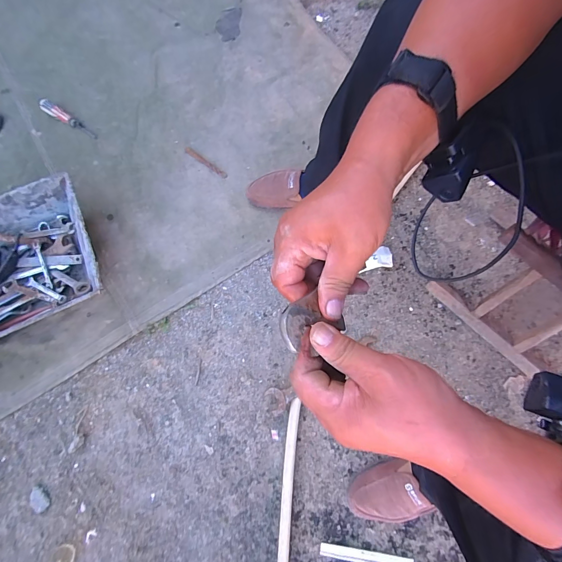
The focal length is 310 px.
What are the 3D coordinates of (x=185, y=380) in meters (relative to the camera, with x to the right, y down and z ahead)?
(-0.214, 0.224, 0.702)

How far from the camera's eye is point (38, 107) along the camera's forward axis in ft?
2.77

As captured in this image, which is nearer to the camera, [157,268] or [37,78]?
[157,268]

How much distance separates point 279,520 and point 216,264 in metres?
0.56

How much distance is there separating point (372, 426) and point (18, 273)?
0.84m

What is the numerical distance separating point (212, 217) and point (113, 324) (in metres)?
0.34

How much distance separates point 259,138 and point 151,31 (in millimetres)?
475

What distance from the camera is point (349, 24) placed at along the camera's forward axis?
88.6 centimetres

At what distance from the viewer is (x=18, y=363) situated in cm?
70.1

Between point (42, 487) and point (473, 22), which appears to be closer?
point (473, 22)

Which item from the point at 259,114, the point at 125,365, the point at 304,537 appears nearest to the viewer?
the point at 304,537

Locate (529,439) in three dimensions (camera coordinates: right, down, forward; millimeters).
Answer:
(161, 103, 202)

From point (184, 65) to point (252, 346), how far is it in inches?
31.35

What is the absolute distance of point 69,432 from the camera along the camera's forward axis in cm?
67.5

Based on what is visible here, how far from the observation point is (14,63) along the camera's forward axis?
2.912ft

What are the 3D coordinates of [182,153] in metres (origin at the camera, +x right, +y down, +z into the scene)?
(-0.251, -0.324, 0.794)

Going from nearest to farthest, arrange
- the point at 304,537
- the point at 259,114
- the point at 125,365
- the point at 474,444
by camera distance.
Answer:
the point at 474,444 < the point at 304,537 < the point at 125,365 < the point at 259,114

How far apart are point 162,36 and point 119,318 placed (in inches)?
31.51

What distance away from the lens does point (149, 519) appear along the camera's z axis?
0.64m

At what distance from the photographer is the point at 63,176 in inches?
27.25

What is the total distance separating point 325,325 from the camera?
0.23 meters

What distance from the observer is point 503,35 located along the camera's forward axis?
0.22 meters
